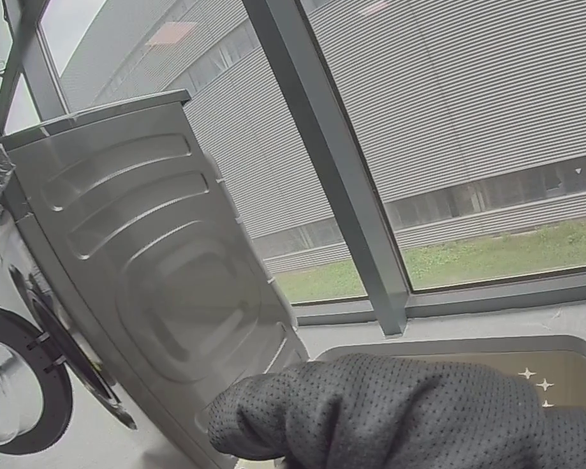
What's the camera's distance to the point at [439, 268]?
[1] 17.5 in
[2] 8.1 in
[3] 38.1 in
[3]
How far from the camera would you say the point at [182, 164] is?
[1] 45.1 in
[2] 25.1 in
[2]
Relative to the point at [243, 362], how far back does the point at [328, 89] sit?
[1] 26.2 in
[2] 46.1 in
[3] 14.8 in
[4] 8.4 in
[4]
